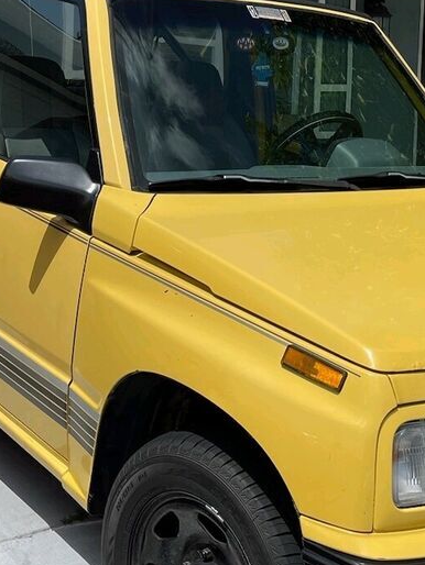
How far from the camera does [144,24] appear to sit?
3.01 metres

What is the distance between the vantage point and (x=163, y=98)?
113 inches

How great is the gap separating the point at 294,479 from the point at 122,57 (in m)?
1.47

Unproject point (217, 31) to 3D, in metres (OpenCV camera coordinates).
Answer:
(0.02, -0.86, 3.17)

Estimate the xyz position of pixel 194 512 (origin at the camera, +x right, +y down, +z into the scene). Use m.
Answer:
(-0.04, 0.56, 2.41)

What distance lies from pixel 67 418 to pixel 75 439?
69 millimetres

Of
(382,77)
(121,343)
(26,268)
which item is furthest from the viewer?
(382,77)

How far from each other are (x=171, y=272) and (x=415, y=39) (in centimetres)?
976

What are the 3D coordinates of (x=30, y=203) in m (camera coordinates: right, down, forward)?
(-0.52, -0.23, 2.73)

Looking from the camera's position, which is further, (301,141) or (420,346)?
(301,141)

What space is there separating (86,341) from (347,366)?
3.16 ft

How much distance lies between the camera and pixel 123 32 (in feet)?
9.68

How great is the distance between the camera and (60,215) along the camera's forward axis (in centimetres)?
284

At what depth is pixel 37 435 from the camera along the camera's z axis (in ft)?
10.1

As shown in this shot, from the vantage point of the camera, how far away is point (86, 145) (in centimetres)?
298

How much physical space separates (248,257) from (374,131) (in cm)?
129

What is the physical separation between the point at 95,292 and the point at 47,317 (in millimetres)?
285

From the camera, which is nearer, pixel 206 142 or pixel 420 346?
pixel 420 346

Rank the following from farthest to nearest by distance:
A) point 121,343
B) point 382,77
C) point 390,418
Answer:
point 382,77 > point 121,343 > point 390,418

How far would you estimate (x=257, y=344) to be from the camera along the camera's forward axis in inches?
86.2

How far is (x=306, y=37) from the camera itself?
3425 millimetres

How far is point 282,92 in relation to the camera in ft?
10.4

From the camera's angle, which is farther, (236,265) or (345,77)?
(345,77)
